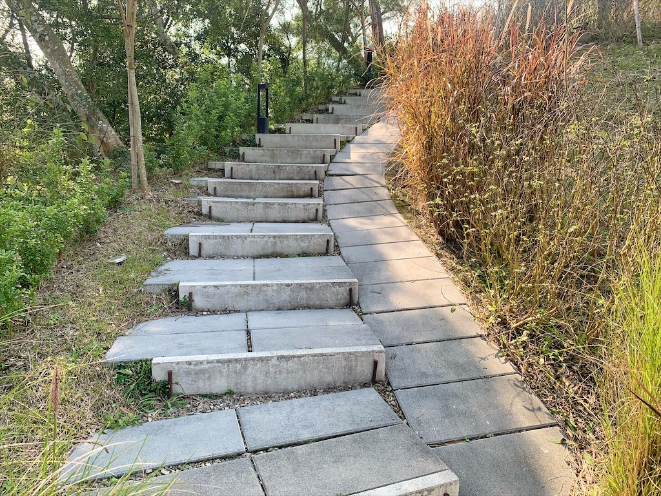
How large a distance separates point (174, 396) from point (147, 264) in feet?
4.20

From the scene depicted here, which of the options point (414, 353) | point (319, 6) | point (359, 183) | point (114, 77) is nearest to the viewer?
point (414, 353)

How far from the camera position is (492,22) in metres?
3.53

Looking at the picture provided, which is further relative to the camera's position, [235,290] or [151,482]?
[235,290]

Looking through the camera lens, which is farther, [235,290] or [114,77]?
[114,77]

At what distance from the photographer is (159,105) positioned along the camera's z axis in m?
7.25

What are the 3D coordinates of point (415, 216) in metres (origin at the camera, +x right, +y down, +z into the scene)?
(0.76, -0.28, 4.02)

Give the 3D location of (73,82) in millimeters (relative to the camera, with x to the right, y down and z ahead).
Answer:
(-3334, -2137, 5855)

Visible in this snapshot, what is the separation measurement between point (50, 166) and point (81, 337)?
1578 mm

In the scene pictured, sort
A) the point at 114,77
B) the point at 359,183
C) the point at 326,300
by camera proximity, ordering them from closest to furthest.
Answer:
the point at 326,300 → the point at 359,183 → the point at 114,77

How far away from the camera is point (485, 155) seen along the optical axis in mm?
3023

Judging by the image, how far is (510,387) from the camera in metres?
2.25

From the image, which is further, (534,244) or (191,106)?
(191,106)

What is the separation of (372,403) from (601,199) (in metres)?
1.58

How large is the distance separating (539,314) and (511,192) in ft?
2.46

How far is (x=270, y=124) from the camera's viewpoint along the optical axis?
6.49m

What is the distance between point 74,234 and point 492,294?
2831mm

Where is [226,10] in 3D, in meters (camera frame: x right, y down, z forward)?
(-1.87, -4.28, 8.12)

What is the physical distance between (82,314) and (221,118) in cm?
372

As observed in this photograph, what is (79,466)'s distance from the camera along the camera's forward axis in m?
1.67

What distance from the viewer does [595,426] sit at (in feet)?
6.46

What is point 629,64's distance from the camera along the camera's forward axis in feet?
21.2

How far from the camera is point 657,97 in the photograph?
3576mm
